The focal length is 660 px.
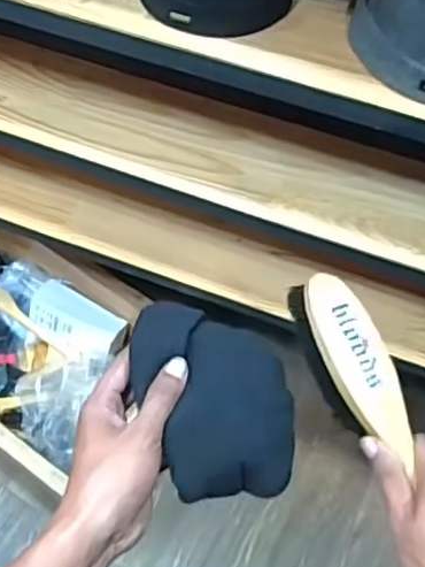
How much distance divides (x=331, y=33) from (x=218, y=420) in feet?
1.580

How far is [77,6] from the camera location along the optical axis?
0.734 m

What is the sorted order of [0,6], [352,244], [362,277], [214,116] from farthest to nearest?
[362,277] > [214,116] > [352,244] > [0,6]

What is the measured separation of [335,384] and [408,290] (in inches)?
25.01

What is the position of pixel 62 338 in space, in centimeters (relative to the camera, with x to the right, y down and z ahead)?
(-34.4, 12.6, 151.3)

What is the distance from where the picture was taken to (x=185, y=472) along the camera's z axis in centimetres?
47.0

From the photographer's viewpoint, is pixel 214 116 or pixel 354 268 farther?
pixel 354 268

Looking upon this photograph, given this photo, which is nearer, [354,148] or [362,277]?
[354,148]

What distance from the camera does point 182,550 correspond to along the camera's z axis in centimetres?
147.0

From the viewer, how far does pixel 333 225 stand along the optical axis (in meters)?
0.898

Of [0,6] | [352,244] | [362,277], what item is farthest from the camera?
[362,277]

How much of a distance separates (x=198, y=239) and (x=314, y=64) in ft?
1.631

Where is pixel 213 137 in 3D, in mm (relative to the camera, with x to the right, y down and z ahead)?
(1, -218, 988)

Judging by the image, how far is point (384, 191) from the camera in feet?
3.034

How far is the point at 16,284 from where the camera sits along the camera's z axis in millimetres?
1588

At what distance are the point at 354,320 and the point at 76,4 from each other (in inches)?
19.11

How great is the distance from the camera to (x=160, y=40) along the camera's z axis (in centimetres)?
70.7

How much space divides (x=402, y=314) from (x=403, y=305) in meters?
0.015

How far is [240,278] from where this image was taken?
3.843ft

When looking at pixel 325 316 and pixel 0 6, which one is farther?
pixel 0 6

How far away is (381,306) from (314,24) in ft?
1.696

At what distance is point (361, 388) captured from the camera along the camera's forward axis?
1.639 feet

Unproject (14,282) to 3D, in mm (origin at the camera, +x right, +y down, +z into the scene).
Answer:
(-481, -3, 1589)
